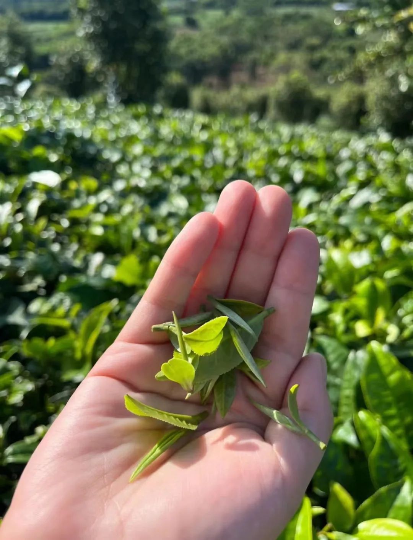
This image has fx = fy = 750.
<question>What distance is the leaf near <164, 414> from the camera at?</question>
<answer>Somewhere near 31.4cm.</answer>
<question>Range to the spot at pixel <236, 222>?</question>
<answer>The depth is 36.8cm.</answer>
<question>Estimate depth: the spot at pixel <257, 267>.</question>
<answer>It's roughly 36.8cm from the lens.</answer>
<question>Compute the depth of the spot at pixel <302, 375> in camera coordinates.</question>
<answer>Maybe 33.7cm.</answer>
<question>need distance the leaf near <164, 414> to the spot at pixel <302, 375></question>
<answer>6.6cm or so.</answer>
